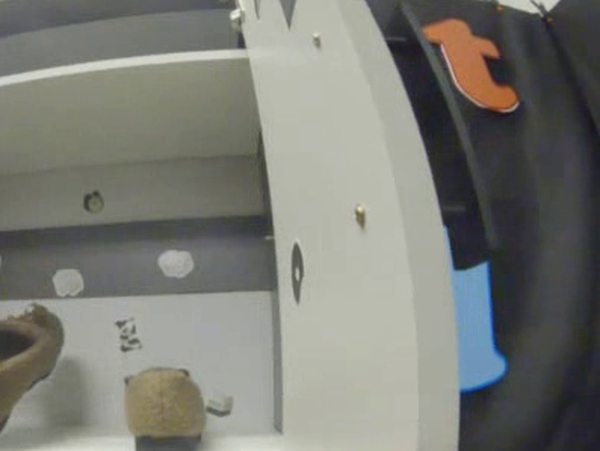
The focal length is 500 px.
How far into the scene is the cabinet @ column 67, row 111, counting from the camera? about 542 mm
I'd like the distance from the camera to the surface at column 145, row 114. about 584 mm
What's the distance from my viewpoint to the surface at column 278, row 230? about 384 mm
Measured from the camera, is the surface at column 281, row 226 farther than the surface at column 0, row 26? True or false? false
